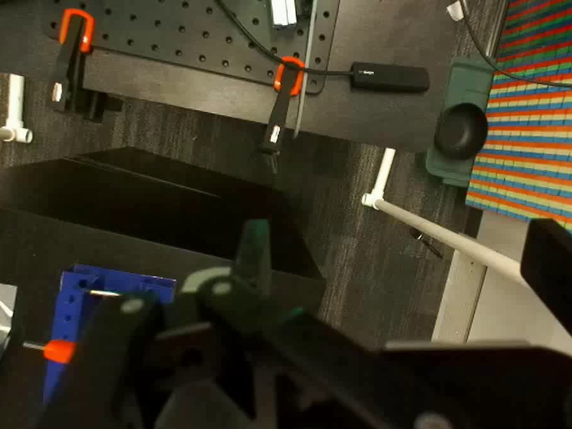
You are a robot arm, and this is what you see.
Question: The point at 104,367 — depth?
Answer: 8.4 centimeters.

Question: The point at 555,358 — depth?
Answer: 8.1 centimeters.

Question: The point at 177,276 — depth?
Answer: 55.0 centimeters.

Question: The point at 462,356 — depth?
Answer: 8.4 centimeters.

Question: The point at 560,287 — depth?
Answer: 12.5 centimeters.

